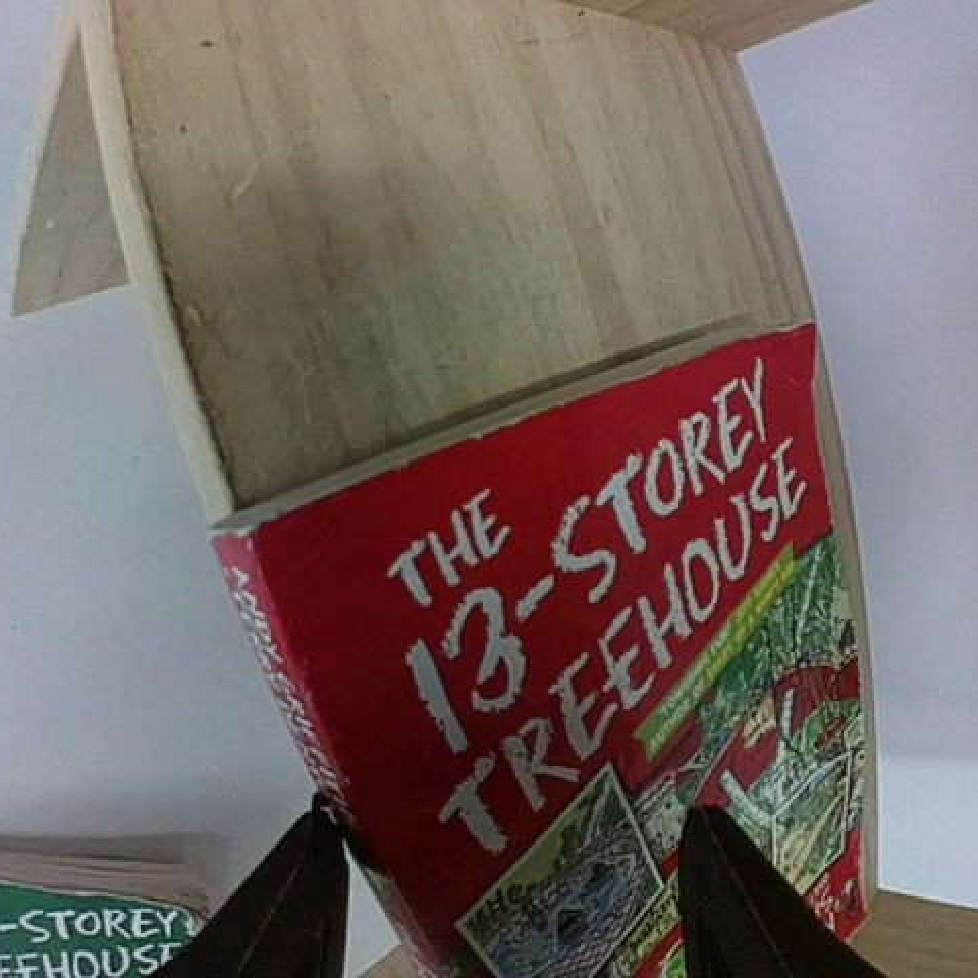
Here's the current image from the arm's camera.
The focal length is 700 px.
TCP approach distance the red Treehouse book at x=593, y=591: 27 millimeters.
in-plane offset from the gripper axis to the red Treehouse book at x=593, y=591: Right 13 millimeters; up 28 millimeters.
